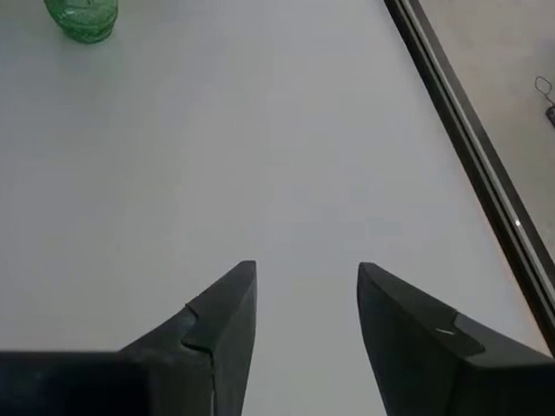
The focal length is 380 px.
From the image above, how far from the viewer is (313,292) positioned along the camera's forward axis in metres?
0.391

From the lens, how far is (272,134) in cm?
45.3

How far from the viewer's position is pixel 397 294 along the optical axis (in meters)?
0.082

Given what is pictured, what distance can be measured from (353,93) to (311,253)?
0.798 ft

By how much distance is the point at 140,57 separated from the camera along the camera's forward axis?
0.444 metres

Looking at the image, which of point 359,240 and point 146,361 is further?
point 359,240

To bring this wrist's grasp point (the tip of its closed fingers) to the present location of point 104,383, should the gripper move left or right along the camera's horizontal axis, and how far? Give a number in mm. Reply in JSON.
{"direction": "left", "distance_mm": 26}

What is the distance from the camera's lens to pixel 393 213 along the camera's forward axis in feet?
1.497

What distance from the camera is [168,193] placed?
39.0cm

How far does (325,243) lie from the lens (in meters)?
0.417

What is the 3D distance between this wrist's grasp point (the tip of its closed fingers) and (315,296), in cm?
29.2

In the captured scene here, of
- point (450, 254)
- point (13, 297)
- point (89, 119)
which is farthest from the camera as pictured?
point (450, 254)

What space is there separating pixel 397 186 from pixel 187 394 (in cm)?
46.0

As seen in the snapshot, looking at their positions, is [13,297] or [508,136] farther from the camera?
[508,136]

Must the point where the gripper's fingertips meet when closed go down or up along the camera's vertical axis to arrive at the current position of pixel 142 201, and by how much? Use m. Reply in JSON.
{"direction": "up", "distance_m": 0.026}

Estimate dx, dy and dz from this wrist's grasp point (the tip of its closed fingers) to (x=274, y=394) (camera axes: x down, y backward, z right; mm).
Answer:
(154, -234, -12)

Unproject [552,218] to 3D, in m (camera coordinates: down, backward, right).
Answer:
(0.052, -1.753, 1.295)

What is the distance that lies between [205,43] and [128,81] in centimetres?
11.4

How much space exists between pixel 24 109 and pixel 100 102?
7.3cm

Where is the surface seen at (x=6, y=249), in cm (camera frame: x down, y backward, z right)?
(3.7, -33.1, -24.4)

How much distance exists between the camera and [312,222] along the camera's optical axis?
0.422 m

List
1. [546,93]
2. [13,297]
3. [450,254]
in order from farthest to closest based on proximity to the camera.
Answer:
[546,93]
[450,254]
[13,297]

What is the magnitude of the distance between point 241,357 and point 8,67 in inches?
18.15

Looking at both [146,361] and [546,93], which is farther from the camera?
[546,93]

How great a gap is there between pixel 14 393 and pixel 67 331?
0.337 meters

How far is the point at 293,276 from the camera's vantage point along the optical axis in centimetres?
39.1

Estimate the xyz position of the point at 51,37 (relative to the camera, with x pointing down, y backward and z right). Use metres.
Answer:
(-0.196, -0.423, -0.259)
